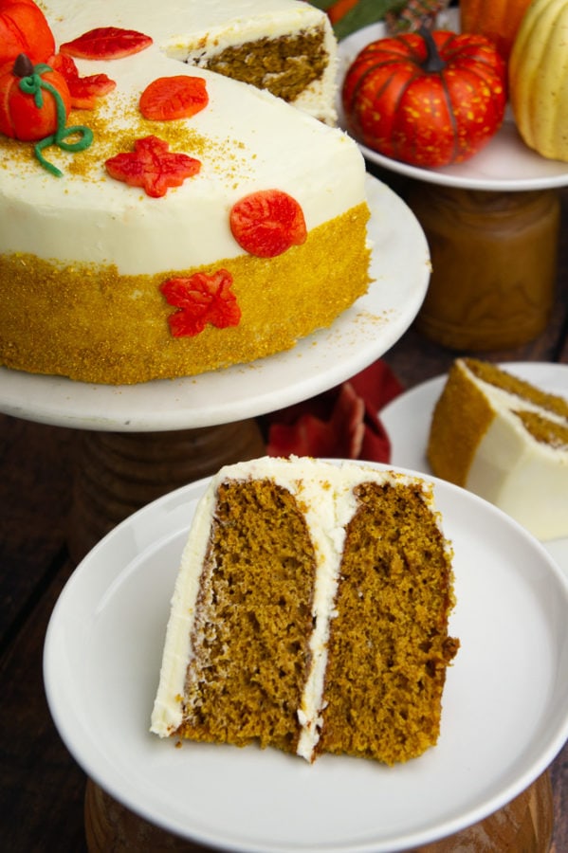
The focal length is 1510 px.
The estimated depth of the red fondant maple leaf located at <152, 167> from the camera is 60.1 centimeters.
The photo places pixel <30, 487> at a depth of 79.6 centimeters.
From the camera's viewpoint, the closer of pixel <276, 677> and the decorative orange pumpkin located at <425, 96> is pixel <276, 677>.
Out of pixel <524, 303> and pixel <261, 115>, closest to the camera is pixel <261, 115>.
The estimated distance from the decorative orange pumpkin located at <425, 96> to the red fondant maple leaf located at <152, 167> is 24.8 centimeters.
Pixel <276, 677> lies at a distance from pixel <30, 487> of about 29.5 centimeters.
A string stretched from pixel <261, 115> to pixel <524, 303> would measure 30.5 centimeters.
